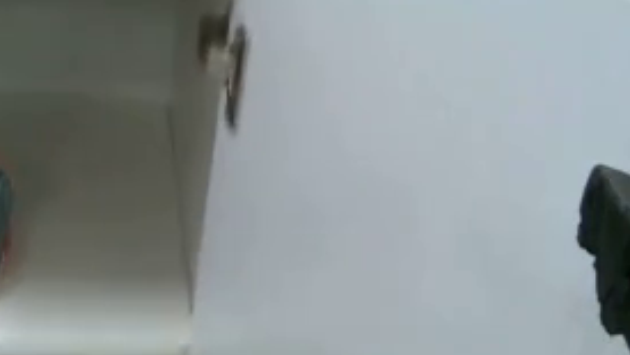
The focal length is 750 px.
### For this image, determine the depth of the surface at (356, 136). (in cm) Answer in JSON.
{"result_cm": 30.3}

### What's the length of the vector from the surface at (576, 211) to the swung-out door near (482, 253)? (in cm) Answer in JSON.
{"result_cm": 4.1}

### Tell me the distance from the camera to the swung-out door near (482, 253). (in cm) Answer in JSON.
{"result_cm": 23.1}

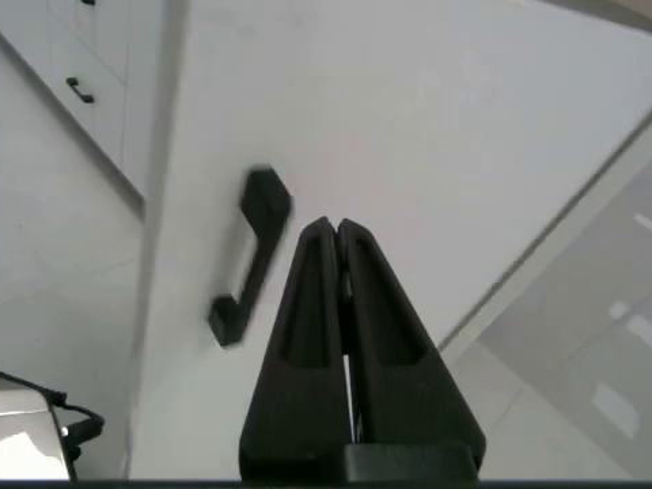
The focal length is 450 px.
### For this image, determine the depth of the surface at (146, 57). (in cm) Answer in JSON.
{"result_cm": 91.0}

### What's the length of the vector from the surface at (128, 105) to the surface at (109, 398)? (in cm) Answer in JSON.
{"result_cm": 67.2}

### Tell me the distance from the camera to the surface at (128, 105). (in cm) Answer in JSON.
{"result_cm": 103.9}

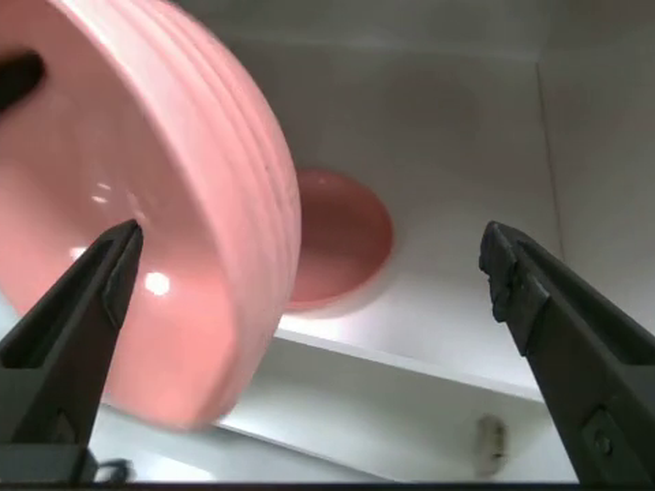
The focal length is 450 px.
### For this image, determine the depth of the small pink dish near (333, 253). (in cm) Answer in JSON.
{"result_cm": 36.3}

### What's the length of the vector from the surface at (457, 452) to the small pink dish near (333, 253)? (in cm) Answer in JSON.
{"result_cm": 33.0}

### Tell me the distance from the camera to the surface at (587, 266). (in cm) Answer in JSON.
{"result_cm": 35.7}

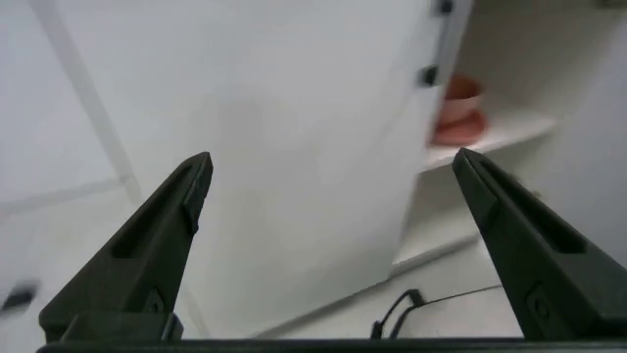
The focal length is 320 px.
### For this image, determine the depth of the bowl near (462, 90). (in cm) Answer in JSON.
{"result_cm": 63.2}

### What's the length of the vector from the bowl near (462, 90) to the surface at (149, 209)? (in cm) Answer in JSON.
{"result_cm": 66.6}

### Tell me the distance from the camera to the shut cabinet door near (294, 147). (in cm) Answer in JSON.
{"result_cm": 36.1}

